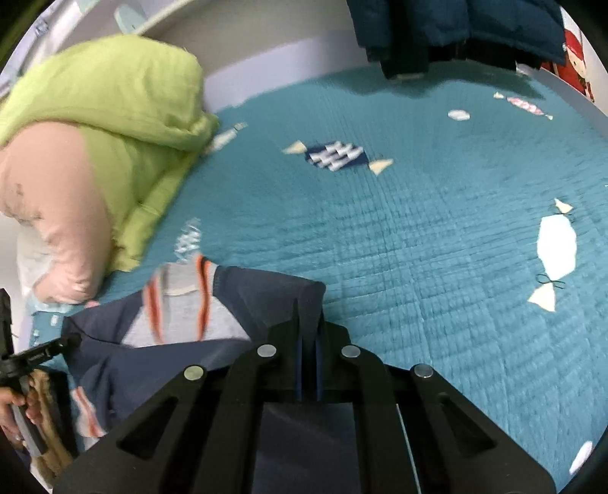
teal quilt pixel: (418,236)
